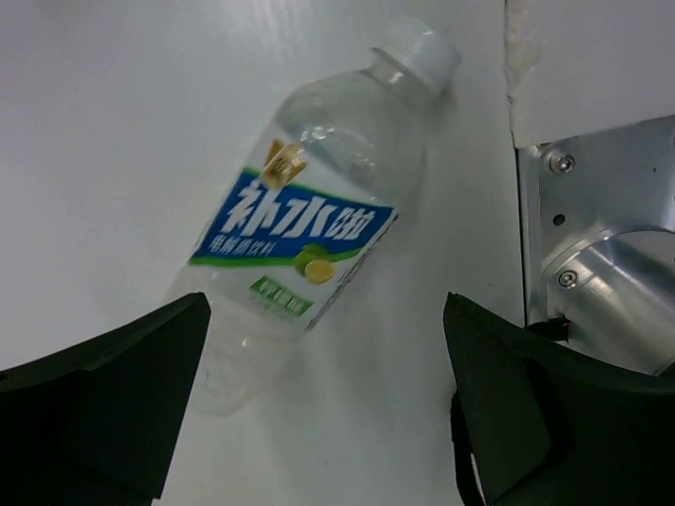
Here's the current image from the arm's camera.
Forward gap along the gripper's axis between gripper tips and the labelled bottle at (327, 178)? Answer: 35 mm
Tell me if the tool tip is pointed at the labelled bottle with no more than 15 mm of miss. Write 1 for yes and 0 for no. Answer: 0
